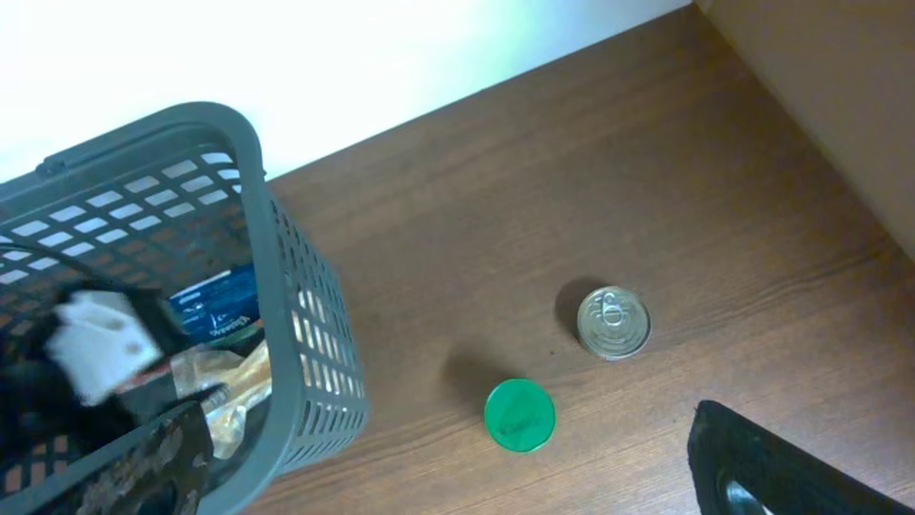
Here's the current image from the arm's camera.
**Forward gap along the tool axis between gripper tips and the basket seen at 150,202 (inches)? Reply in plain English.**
The axial distance from the jaws to the basket seen at 150,202 is 13.2 in.

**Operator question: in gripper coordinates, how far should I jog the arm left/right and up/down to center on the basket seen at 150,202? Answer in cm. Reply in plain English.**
To center the basket seen at 150,202 on the tool axis, the gripper moves 28.3 cm left and 6.1 cm down.

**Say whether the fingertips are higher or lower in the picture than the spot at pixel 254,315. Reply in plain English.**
In the picture, the fingertips appear lower than the spot at pixel 254,315.

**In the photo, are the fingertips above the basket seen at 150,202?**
No.

